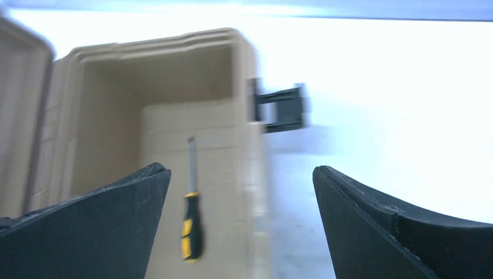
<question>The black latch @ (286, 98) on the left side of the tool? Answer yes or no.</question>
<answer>No</answer>
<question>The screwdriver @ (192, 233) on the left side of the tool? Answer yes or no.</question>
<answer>Yes</answer>
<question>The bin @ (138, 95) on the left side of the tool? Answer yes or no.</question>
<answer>Yes</answer>
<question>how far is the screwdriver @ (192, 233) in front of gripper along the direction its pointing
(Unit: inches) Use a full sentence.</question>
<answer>Along the gripper's pointing direction, the screwdriver @ (192, 233) lies ahead of the fingertips by 2.2 in.</answer>
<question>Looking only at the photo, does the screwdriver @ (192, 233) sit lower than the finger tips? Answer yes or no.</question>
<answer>Yes.</answer>
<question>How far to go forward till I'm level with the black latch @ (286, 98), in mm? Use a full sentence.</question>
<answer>Along the tool axis, the black latch @ (286, 98) sits beyond the tool tip by 150 mm.</answer>
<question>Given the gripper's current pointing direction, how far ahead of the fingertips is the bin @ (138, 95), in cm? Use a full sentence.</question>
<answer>The along-axis distance from the fingertips to the bin @ (138, 95) works out to 24.1 cm.</answer>
